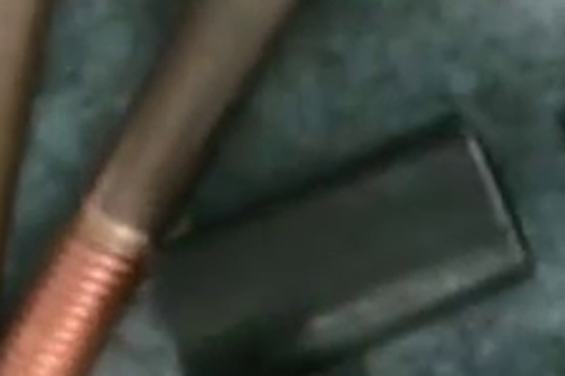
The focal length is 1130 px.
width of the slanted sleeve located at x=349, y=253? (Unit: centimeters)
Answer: Around 1.5 cm across.
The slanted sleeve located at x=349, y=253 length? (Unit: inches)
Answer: It's about 1.3 in long.
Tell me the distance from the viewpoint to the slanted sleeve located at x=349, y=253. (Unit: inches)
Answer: Around 4.0 in.
